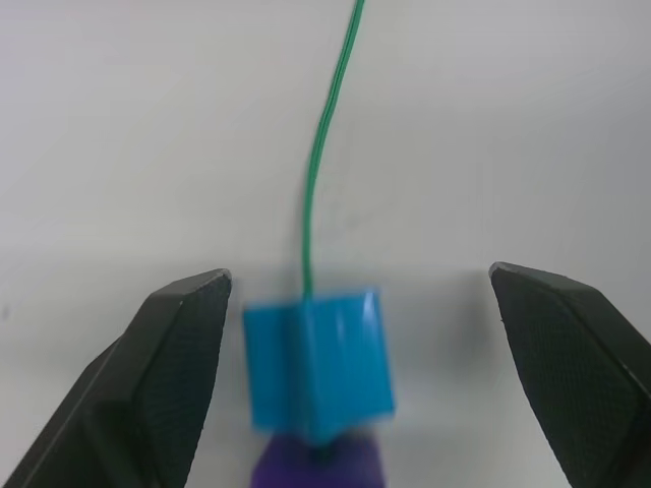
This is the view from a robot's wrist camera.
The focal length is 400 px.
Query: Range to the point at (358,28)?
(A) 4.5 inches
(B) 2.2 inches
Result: (A) 4.5 inches
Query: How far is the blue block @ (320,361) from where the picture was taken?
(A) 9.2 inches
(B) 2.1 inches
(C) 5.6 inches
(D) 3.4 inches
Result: (D) 3.4 inches
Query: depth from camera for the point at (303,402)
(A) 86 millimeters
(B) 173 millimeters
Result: (A) 86 millimeters
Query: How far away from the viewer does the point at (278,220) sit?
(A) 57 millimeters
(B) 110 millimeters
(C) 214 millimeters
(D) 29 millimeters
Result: (B) 110 millimeters
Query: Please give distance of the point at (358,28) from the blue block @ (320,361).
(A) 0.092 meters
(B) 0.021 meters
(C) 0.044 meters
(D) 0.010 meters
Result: (A) 0.092 meters
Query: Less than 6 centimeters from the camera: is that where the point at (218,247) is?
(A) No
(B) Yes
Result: (A) No
